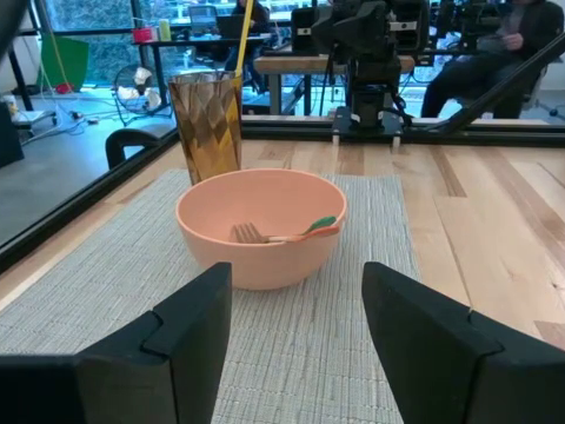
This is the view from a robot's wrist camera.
Measured from the camera, pixel column 514, row 141 sits behind pixel column 343, row 297 by 0.33m.
Measured from the camera, pixel column 81, row 66 sits behind pixel column 19, row 150 by 1.31m.
Measured from the camera, pixel column 79, row 60 sits behind pixel column 95, row 276 by 4.09m.
The estimated distance from pixel column 75, row 94 to pixel column 514, row 141 is 5.13m.
Measured in 3D, the distance from pixel column 81, row 66 to pixel column 79, row 60 is 0.07m.
The estimated distance from pixel column 95, row 276 to pixel column 19, row 150 is 3.55m.
Along the camera's viewing axis, pixel column 75, row 94 is 4.62m out.
